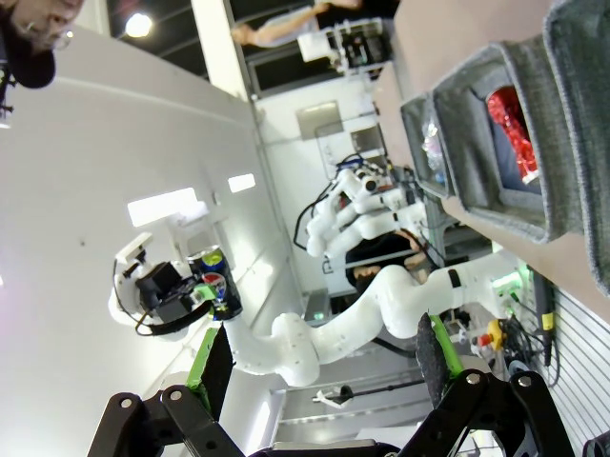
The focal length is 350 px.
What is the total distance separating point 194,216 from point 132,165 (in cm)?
99.5

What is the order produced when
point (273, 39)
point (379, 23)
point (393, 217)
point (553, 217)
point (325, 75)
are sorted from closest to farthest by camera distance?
point (553, 217) < point (393, 217) < point (273, 39) < point (379, 23) < point (325, 75)

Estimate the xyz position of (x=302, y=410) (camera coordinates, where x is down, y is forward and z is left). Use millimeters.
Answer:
(1994, 3649, -4)

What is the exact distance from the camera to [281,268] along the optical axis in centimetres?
589.1

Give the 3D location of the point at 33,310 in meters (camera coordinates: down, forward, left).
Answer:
(0.376, 1.360, 1.359)

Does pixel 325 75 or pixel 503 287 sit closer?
pixel 503 287

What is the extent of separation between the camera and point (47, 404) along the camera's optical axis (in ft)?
4.081

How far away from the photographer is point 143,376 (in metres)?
2.032

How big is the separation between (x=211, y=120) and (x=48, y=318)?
11.502 feet

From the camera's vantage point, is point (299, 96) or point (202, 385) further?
point (299, 96)

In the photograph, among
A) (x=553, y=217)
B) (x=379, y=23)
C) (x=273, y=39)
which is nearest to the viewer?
(x=553, y=217)

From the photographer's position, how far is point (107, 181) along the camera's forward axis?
7.129 ft

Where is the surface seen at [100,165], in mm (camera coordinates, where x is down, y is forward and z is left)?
(-500, 2117, 1408)

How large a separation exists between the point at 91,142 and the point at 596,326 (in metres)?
2.684

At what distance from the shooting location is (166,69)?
10.856ft

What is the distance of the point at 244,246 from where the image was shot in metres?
4.490

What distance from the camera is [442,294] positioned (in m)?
0.838

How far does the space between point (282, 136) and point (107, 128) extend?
4.558 metres

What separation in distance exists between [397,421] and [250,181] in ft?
13.115

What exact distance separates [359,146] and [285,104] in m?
1.665

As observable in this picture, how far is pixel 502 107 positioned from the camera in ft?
1.182

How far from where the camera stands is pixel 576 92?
0.183m

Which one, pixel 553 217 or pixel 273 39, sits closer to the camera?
pixel 553 217
